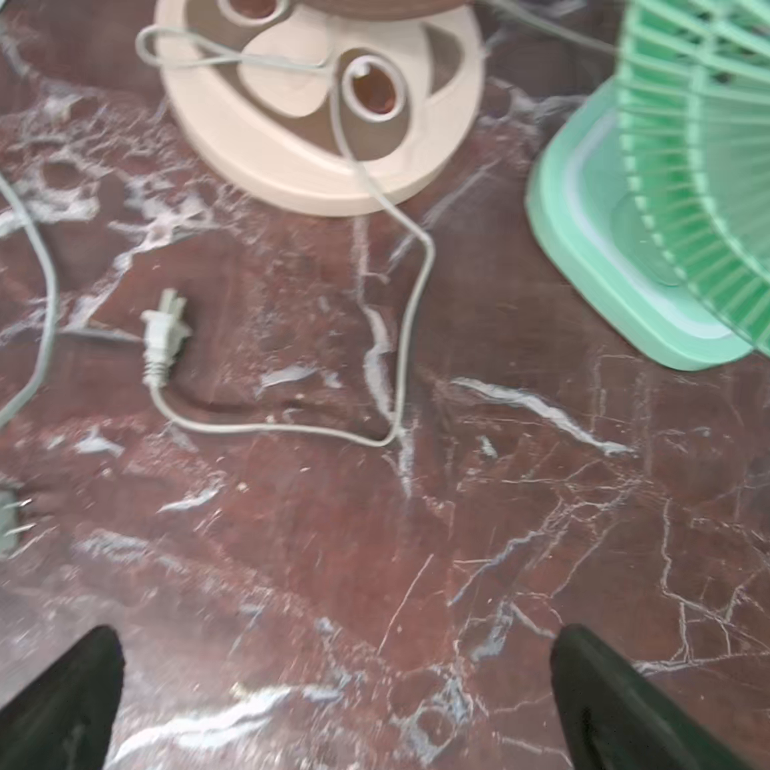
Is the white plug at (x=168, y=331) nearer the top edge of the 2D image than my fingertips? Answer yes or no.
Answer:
yes
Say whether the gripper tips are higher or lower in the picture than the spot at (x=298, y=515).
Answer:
lower
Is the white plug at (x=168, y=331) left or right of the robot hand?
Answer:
left
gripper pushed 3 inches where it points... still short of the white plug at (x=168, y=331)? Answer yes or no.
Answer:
yes
